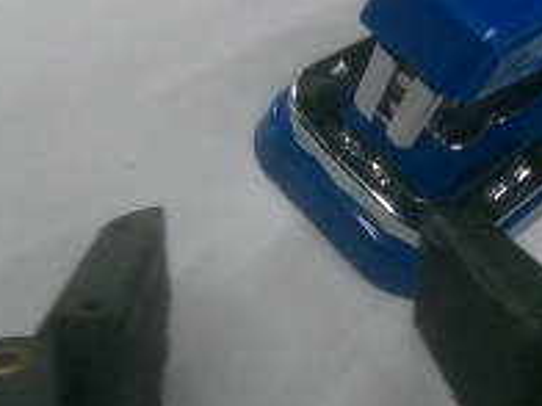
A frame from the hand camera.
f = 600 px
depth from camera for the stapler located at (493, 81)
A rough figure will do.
Roughly 10 centimeters from the viewpoint.
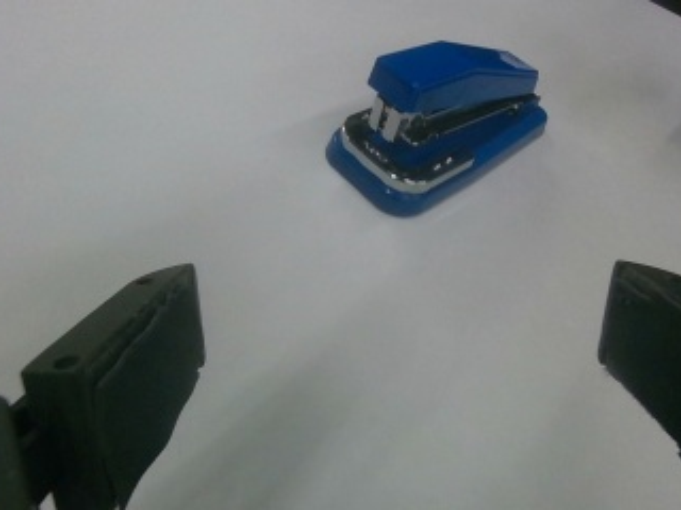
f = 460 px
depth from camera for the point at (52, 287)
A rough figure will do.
Roughly 16 centimeters from the viewpoint.
